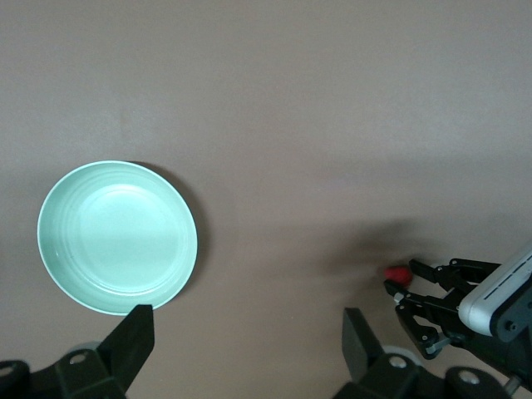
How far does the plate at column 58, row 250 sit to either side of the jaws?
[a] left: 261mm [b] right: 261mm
[a]

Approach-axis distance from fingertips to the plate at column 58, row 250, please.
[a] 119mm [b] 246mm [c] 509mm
[b]

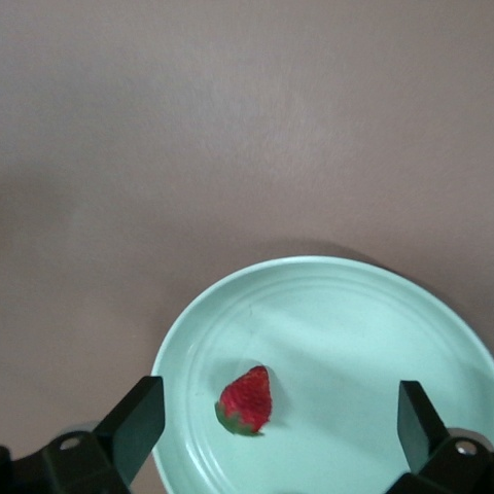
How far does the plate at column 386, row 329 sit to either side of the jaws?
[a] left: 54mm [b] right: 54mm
[b]

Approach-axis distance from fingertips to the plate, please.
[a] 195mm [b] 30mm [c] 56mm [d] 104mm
[c]

